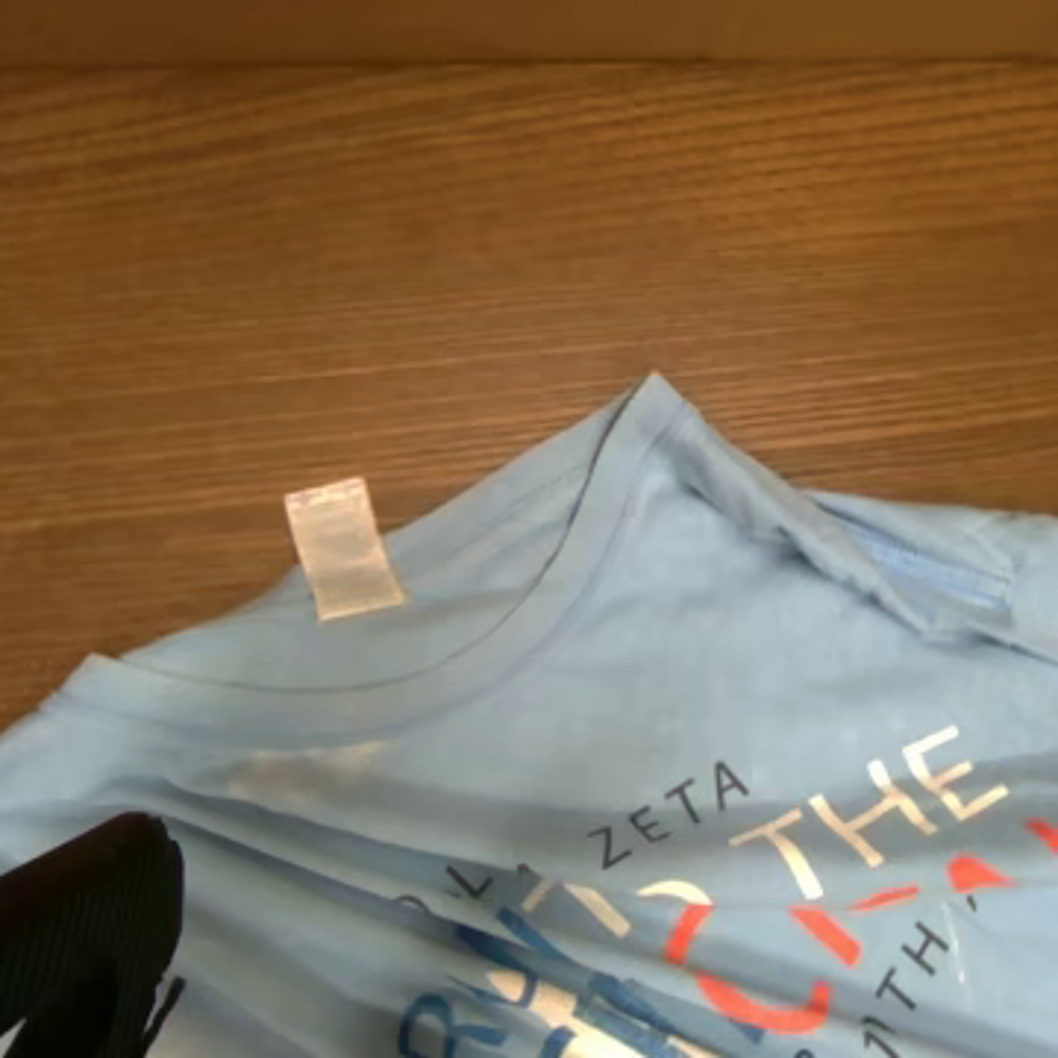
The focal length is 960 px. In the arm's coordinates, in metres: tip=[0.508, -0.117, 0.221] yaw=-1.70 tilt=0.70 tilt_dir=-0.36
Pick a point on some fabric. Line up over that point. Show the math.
Fabric: at (671, 797)
Spot straight below the gripper: (501, 785)
Offset right in the picture ≈ 0.056 m
Offset up in the picture ≈ -0.004 m
Picture right, in the arm's axes = (cos(yaw), sin(yaw)) = (cos(-1.70), sin(-1.70)) = (-0.129, -0.992)
Picture up, in the arm's axes = (-sin(yaw), cos(yaw)) = (0.992, -0.129)
Move = offset right * picture right + offset up * picture up = 0.056 * (-0.129, -0.992) + (-0.004) * (0.992, -0.129) = (-0.011, -0.055) m
Goal = tip + move = (0.508, -0.117) + (-0.011, -0.055) = (0.497, -0.172) m
Distance to move = sqrt((-0.011)^2 + (-0.055)^2) = 0.056 m
Lined up to begin with (within 0.02 m)? 0.056 >= 0.02, so no
